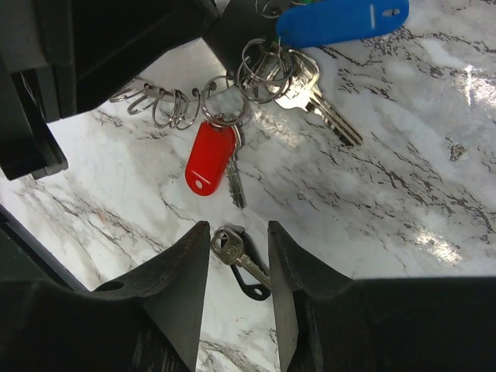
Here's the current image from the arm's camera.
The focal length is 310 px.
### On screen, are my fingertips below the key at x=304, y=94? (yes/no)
Yes

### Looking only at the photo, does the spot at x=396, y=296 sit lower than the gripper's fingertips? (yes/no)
Yes

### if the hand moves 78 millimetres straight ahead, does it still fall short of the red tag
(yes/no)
No

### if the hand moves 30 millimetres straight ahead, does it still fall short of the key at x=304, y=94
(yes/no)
Yes

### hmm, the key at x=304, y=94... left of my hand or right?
Right

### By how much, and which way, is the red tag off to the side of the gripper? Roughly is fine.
12 millimetres to the left

